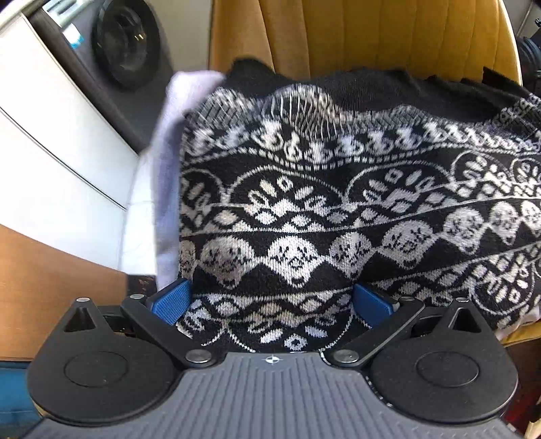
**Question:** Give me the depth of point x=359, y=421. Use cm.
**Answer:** ~3.8 cm

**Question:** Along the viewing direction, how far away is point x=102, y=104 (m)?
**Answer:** ~0.693 m

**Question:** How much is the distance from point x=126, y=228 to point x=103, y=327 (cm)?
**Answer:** ~98.1 cm

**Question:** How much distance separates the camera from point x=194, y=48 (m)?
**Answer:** ~1.050 m

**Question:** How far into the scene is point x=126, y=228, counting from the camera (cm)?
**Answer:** ~89.2 cm

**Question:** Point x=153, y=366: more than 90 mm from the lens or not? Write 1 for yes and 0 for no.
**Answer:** 0

